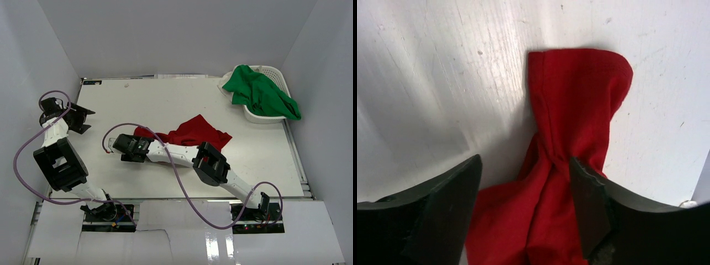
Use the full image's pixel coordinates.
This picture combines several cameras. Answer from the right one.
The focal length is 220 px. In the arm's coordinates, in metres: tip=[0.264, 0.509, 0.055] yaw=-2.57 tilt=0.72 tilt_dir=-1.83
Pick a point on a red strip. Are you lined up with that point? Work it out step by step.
Red strip: pixel (577, 104)
Spot straight below the gripper: (505, 144)
Gap right in the picture ≈ 0.047 m
Gap up in the picture ≈ 0.032 m
Picture right, in the arm's axes = (cos(yaw), sin(yaw)) = (cos(-2.57), sin(-2.57)) = (-0.841, -0.541)
Picture up, in the arm's axes = (-sin(yaw), cos(yaw)) = (0.541, -0.841)
Move = gap right · picture right + gap up · picture up = 0.047 · (-0.841, -0.541) + 0.032 · (0.541, -0.841) = (-0.022, -0.052) m
Goal = tip + move = (0.264, 0.509) + (-0.022, -0.052) = (0.242, 0.457) m
Distance to move = √((-0.022)² + (-0.052)²) = 0.056 m
Lined up (within 0.02 m)? 0.056 ≥ 0.02, so no
